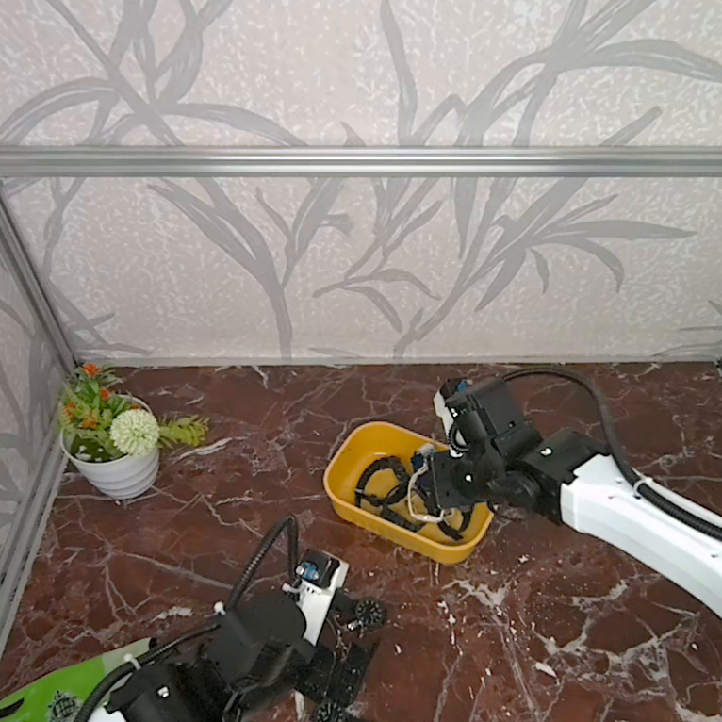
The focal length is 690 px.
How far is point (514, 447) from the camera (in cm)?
67.8
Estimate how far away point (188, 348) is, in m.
1.255
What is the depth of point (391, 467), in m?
1.038
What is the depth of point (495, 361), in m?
1.247
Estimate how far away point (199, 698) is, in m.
0.596
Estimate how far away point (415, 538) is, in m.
0.940
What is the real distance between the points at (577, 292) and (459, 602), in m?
0.564
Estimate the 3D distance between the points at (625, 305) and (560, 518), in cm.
68.8
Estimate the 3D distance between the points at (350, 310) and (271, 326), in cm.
14.2
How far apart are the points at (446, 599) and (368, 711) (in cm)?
18.2
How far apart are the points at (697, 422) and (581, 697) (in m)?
0.527
